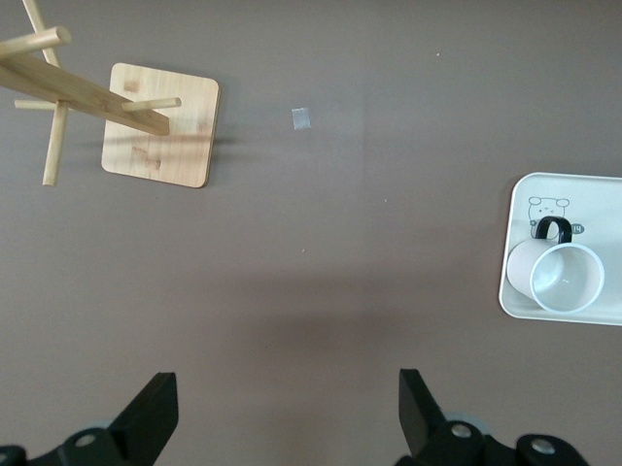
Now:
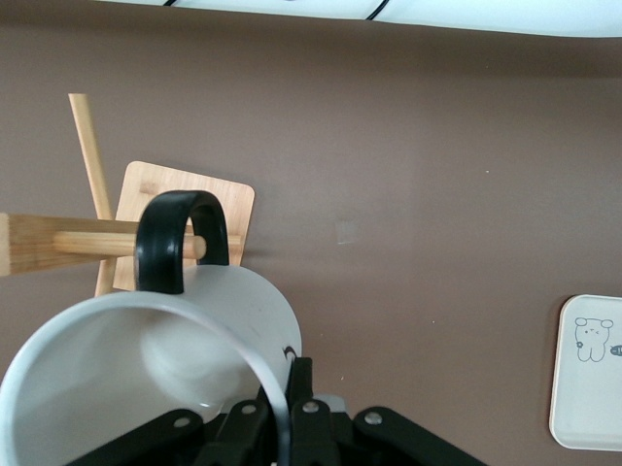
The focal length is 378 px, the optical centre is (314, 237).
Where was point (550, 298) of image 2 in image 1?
[503, 178]
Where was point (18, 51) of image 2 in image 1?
out of view
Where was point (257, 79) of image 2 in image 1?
out of view
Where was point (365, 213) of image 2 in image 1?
[319, 100]
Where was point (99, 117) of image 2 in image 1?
[87, 26]
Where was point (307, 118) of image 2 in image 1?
[263, 14]
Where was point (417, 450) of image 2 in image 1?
on the gripper
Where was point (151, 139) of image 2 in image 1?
[130, 43]
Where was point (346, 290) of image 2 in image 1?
[304, 172]
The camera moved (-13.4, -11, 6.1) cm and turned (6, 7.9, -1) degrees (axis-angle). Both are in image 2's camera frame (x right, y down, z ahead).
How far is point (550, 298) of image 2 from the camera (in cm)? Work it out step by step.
Same point in image 1: (503, 178)
Lens distortion: small
Without the rotation = (503, 178) rotated by (-6, -7.9, 1) degrees = (441, 223)
Parallax in x = 441 − 550 = -109 px
Pixels from centre = 441 − 314 = 127 px
Depth = (focal length × move right − pixels from centre × move ahead) / parallax = (378 × (-13.4) − 127 × 6.1) / (-109) = (-5065.2 − 774.7) / (-109) = -5839.9 / (-109) = 53.6 cm
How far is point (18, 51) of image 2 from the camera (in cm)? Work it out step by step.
Same point in image 1: out of view, so can't triangulate
Depth ≈ 45.7 cm
